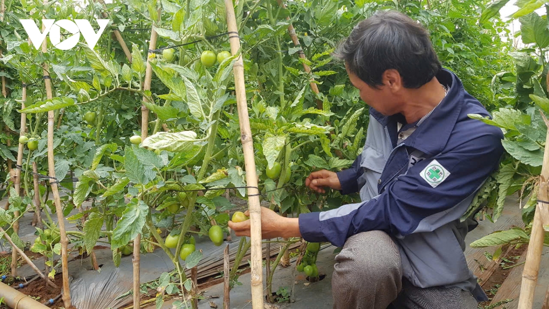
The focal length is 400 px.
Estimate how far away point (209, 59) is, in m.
1.233
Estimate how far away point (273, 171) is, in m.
1.396
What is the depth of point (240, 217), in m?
1.331
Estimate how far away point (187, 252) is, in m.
1.367
